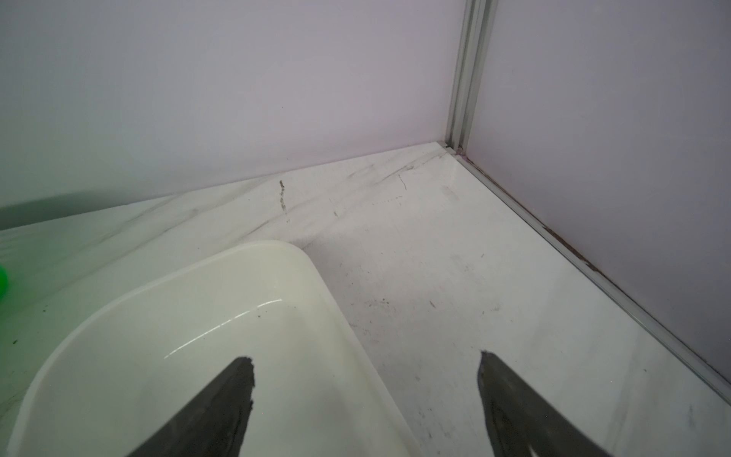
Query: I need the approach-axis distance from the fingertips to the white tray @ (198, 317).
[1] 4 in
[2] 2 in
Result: 1
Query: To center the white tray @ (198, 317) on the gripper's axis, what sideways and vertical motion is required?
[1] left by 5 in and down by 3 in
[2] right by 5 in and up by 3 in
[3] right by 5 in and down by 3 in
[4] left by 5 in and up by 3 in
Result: 1
